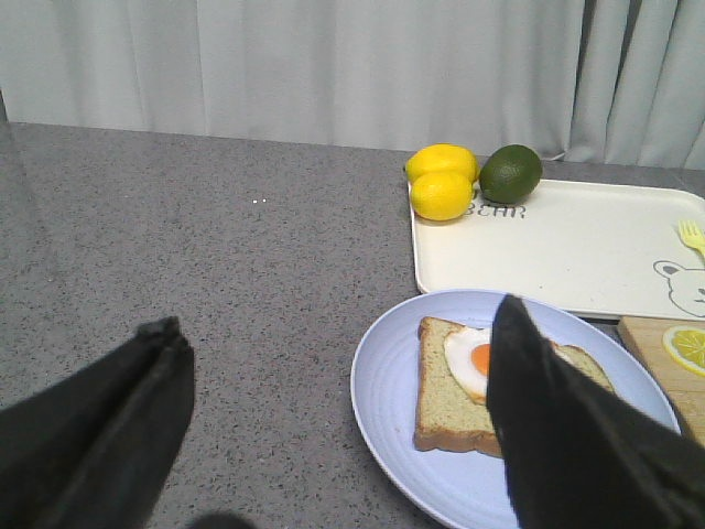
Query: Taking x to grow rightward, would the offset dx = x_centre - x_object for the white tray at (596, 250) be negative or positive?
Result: negative
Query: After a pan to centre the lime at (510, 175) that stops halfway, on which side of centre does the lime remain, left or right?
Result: right
